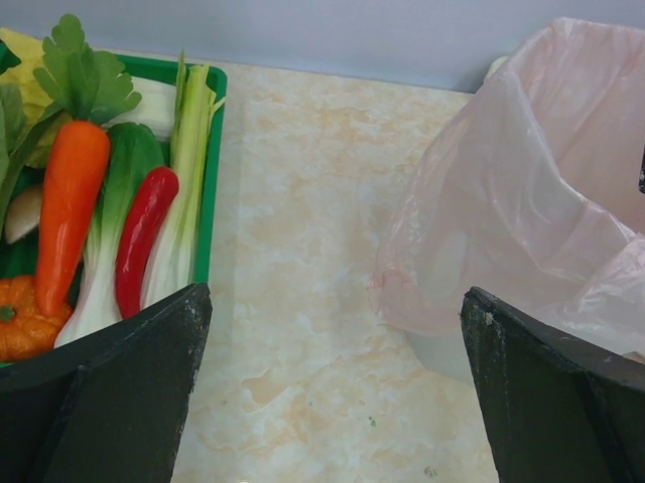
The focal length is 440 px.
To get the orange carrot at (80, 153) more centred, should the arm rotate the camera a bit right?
No.

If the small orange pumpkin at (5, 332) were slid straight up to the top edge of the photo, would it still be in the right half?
No.

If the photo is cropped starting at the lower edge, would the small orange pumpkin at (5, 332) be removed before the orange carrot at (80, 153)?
Yes.

